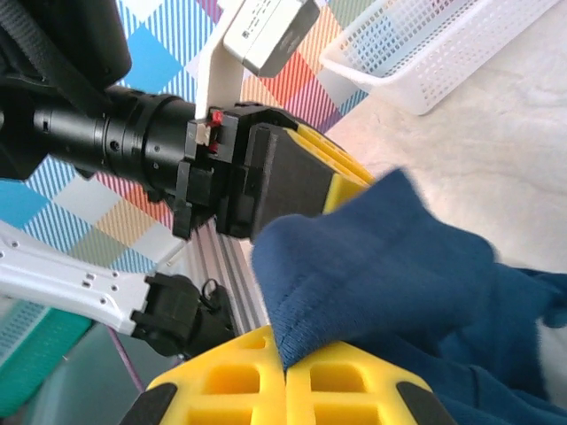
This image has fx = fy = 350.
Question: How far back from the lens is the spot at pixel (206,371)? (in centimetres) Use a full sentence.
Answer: Along the camera's viewing axis, the spot at pixel (206,371) is 6.7 centimetres out.

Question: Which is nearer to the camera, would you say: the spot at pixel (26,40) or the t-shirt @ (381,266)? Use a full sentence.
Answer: Weighing the spot at pixel (26,40) against the t-shirt @ (381,266) for camera distance, the nearer is the t-shirt @ (381,266).

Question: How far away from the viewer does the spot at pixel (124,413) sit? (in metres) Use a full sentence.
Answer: Along the camera's viewing axis, the spot at pixel (124,413) is 0.553 metres out.

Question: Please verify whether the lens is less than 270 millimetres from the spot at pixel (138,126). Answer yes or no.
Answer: Yes.

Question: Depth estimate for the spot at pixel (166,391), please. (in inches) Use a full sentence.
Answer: The estimated depth of the spot at pixel (166,391) from the camera is 2.4 inches.

